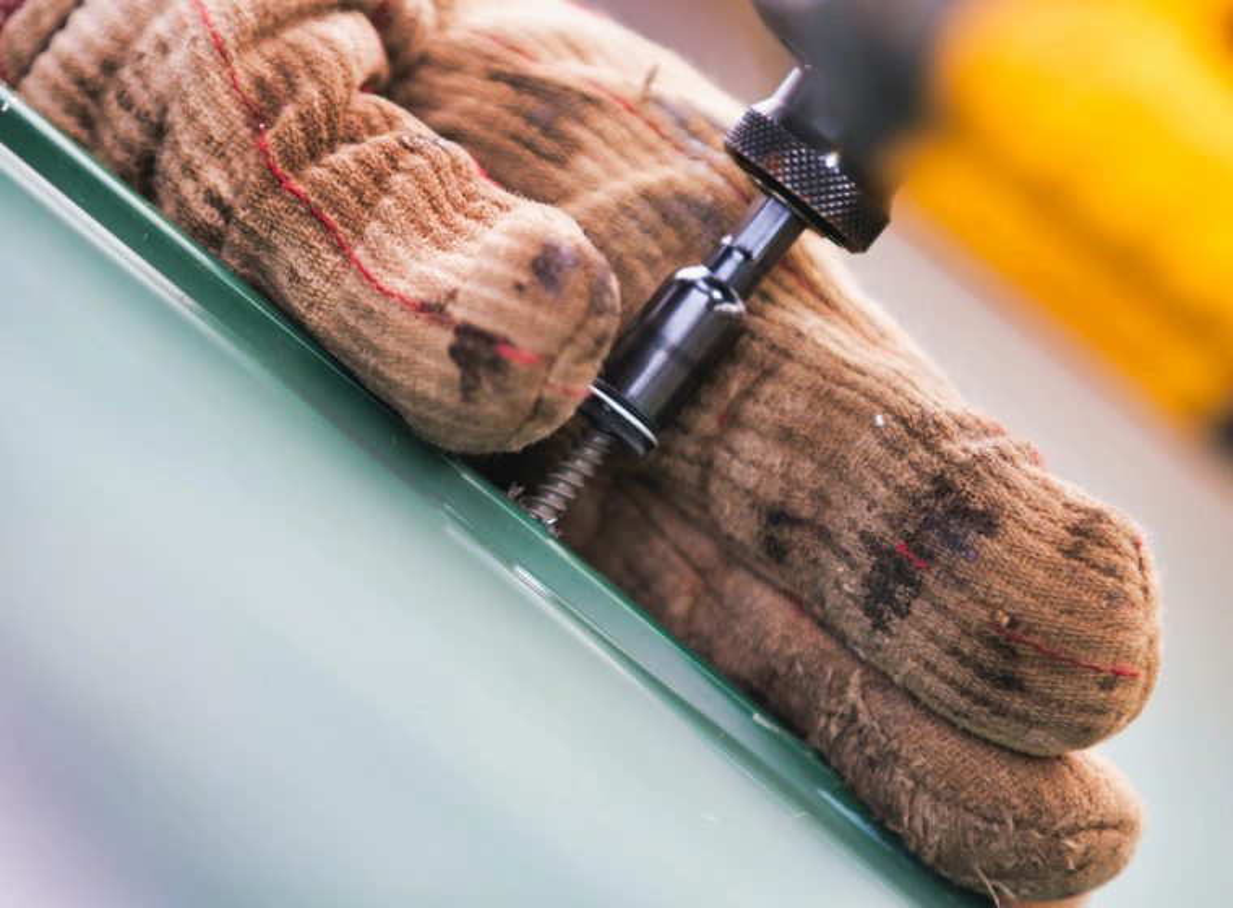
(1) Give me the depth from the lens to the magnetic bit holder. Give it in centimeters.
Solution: 15.7 cm
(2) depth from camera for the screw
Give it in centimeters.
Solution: 16.1 cm
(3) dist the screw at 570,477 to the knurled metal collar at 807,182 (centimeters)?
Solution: 5.4 cm
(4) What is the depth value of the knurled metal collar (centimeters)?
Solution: 13.6 cm
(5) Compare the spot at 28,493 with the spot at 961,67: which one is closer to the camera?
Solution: the spot at 961,67
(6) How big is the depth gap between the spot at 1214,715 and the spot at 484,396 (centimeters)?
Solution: 5.5 cm
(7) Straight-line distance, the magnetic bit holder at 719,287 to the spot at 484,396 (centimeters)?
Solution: 4.2 cm
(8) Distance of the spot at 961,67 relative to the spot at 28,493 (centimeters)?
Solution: 11.4 cm
